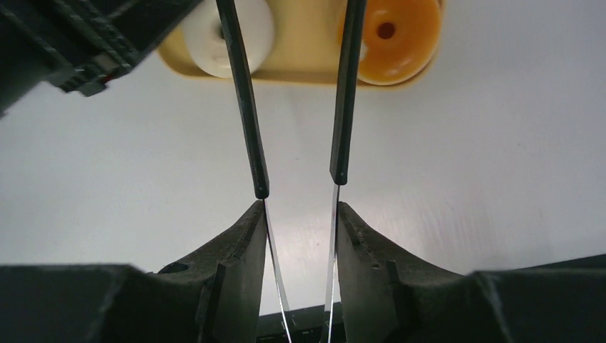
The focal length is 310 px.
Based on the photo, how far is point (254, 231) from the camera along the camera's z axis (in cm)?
10.2

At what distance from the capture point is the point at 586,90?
0.729 feet

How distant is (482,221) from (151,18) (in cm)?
27.9

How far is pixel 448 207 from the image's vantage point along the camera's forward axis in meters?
0.253

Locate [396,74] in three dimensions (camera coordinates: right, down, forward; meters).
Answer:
(0.062, -0.065, 0.207)

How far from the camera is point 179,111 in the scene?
0.270 meters

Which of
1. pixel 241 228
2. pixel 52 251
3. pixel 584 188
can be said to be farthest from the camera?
pixel 52 251

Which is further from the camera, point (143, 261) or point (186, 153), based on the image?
point (143, 261)

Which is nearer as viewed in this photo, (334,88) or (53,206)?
(334,88)

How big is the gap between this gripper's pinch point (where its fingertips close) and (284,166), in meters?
0.120

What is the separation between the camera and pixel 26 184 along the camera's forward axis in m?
0.309

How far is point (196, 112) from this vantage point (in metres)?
0.268

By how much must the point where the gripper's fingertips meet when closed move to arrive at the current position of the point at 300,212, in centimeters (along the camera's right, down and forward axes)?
(-0.3, 1.9, 12.3)

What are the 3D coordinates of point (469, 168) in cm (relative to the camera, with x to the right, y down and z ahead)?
(13.0, -0.2, 24.5)

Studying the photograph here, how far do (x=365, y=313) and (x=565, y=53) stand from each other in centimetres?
25.5

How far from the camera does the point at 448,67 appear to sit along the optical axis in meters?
0.232

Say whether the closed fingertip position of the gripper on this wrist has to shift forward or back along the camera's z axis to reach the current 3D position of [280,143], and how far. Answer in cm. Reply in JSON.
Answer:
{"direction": "forward", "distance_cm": 11.3}

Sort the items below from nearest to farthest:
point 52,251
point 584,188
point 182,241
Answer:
point 584,188, point 182,241, point 52,251

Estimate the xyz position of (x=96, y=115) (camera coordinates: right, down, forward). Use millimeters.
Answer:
(-193, -52, 283)

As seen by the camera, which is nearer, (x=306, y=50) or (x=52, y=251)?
(x=306, y=50)

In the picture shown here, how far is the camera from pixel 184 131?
0.273 metres

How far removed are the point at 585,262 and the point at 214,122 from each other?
0.326m

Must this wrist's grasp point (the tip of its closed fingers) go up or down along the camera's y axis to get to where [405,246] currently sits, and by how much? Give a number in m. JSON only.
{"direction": "down", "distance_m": 0.048}

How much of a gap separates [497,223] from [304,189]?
0.528 ft

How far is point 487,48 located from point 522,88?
0.041 metres

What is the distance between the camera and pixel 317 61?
0.799ft

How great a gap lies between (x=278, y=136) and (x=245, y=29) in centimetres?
8.6
